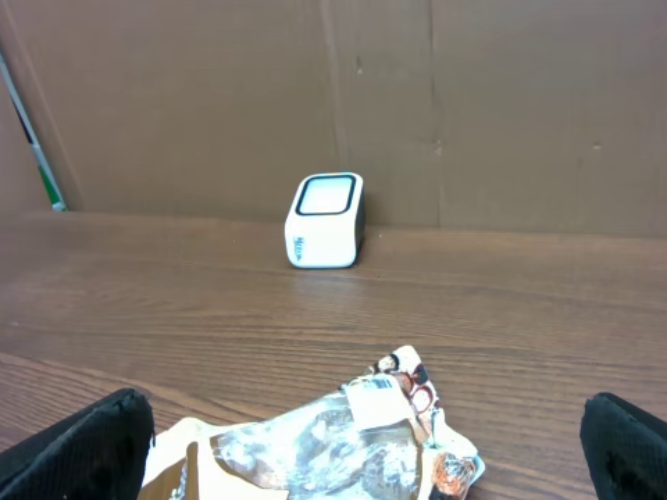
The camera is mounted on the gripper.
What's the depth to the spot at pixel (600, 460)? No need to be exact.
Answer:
8 centimeters
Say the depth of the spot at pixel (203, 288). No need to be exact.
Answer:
57 centimeters
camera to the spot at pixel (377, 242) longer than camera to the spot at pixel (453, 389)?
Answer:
Yes
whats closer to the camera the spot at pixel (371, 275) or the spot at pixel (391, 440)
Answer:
The spot at pixel (391, 440)
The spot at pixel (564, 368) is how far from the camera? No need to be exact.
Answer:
35 centimeters
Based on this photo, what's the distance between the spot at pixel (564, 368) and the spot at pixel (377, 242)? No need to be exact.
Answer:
32 centimeters
